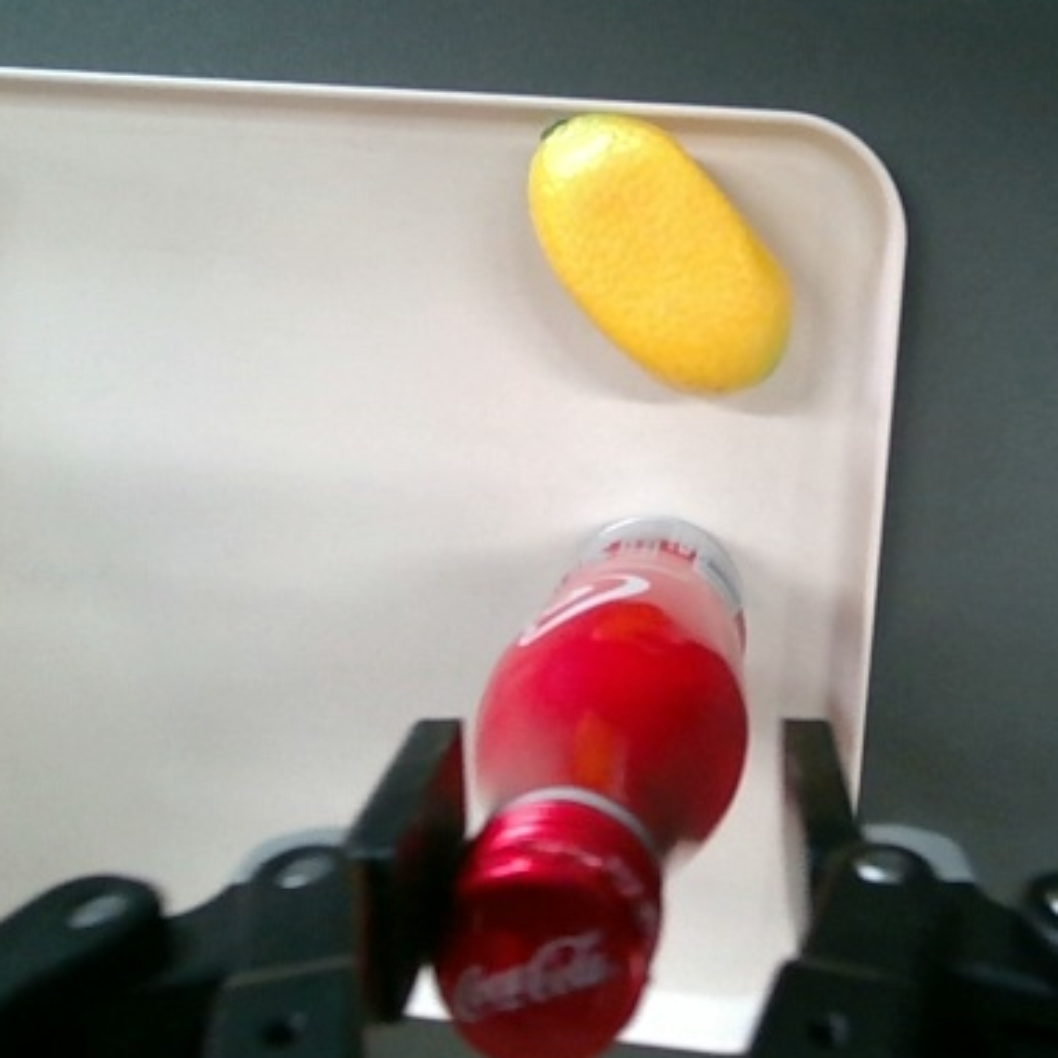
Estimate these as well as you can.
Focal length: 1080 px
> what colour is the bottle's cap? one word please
red
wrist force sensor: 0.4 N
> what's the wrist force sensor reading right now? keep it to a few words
0.4 N
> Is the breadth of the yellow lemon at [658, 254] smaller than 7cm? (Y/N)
Y
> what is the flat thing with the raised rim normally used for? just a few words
holding or carrying items
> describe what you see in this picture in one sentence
a red coca-cola bottle stands between the black jaws of a gripper on a cream tray, with a yellow fruit near the tray's corner.
